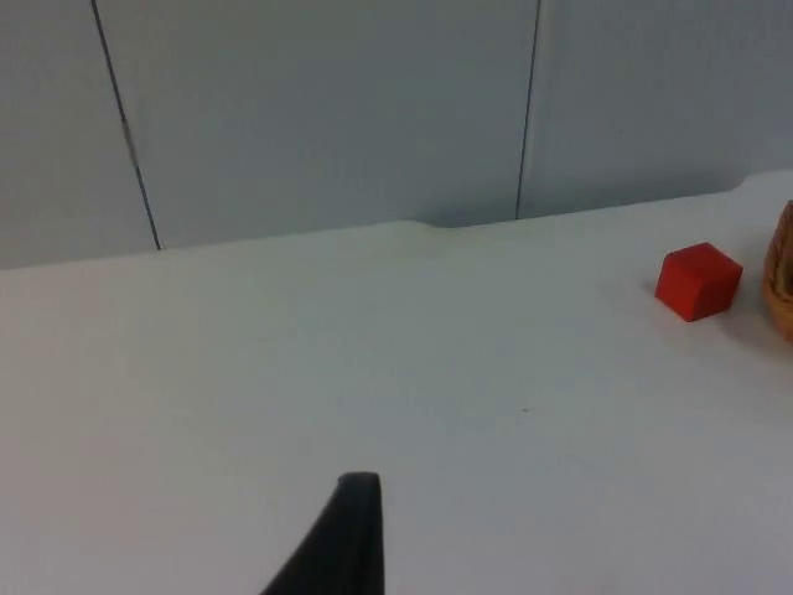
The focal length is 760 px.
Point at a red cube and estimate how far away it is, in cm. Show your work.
Pixel: (700, 278)
Edge pixels: (665, 259), (730, 305)
Apparent span = √((730 − 665)² + (305 − 259)²) = 80 px
Actual span ≈ 7.2 cm
Depth = focal length × actual span / apparent span = 760 × 7.2 / 80 = 68.4 cm
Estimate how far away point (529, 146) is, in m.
0.823
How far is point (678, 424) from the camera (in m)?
0.607
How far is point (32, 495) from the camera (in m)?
0.556
